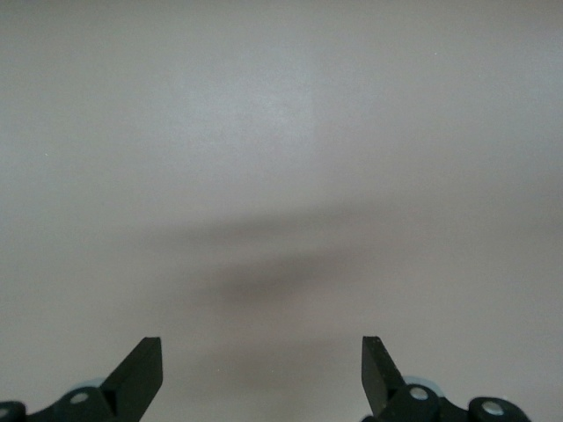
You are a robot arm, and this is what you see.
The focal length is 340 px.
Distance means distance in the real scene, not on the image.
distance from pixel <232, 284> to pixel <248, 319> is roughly 2.5 in
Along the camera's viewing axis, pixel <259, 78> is 18.6 in out.
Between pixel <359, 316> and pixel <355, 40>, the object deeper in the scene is pixel <359, 316>.
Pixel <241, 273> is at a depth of 20.7 in.
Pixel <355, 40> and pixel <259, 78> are 5.6 in apart.
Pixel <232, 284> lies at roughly 20.8 in from the camera.
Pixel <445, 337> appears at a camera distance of 21.8 in.
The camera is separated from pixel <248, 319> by 21.2 in.
